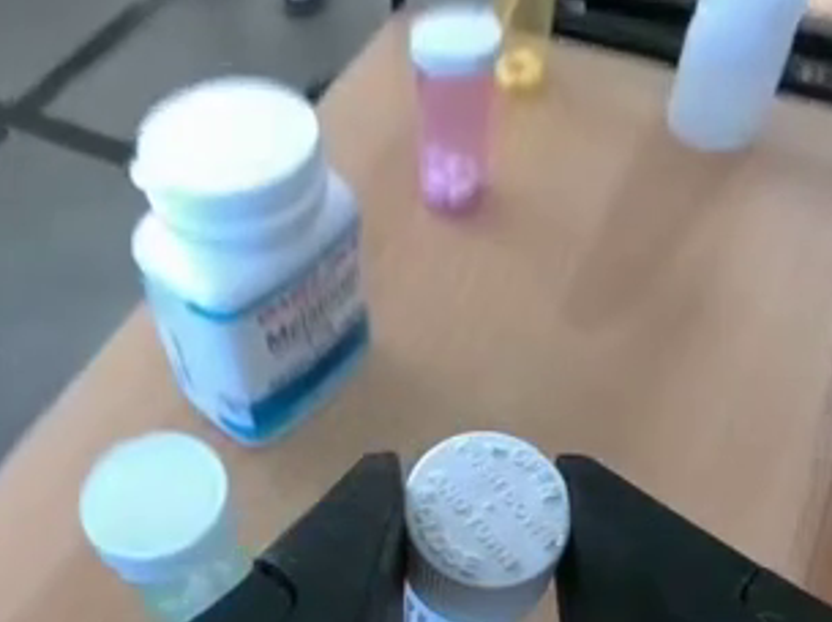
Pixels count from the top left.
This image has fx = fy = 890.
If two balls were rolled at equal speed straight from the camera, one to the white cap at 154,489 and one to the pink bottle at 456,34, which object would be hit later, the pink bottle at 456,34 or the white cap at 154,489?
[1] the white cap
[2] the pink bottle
[2]
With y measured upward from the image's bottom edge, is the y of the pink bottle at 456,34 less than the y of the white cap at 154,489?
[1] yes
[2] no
[2]
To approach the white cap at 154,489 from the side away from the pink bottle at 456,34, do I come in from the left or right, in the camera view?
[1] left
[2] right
[1]
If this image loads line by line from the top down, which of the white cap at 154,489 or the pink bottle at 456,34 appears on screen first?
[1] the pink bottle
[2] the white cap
[1]
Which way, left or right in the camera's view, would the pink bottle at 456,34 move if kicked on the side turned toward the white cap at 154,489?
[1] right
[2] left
[1]
